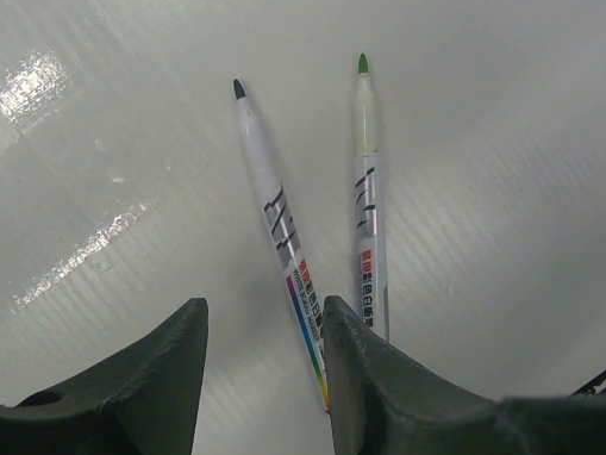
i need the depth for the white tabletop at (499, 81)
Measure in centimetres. 17.3
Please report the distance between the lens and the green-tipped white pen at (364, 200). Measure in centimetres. 16.9
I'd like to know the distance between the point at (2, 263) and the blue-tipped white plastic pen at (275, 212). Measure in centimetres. 10.1
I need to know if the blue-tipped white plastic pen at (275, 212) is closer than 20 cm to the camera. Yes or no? yes
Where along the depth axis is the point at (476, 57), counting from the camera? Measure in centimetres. 17.1
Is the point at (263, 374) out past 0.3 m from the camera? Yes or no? no
